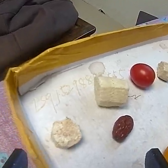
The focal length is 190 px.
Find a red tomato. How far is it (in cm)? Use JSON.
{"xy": [142, 75], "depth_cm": 22.2}
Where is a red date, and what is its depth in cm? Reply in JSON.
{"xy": [122, 128], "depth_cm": 18.6}
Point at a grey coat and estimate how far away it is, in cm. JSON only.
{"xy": [18, 23], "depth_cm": 59.1}
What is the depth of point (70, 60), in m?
0.221
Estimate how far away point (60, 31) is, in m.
0.673
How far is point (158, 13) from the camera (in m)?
1.319
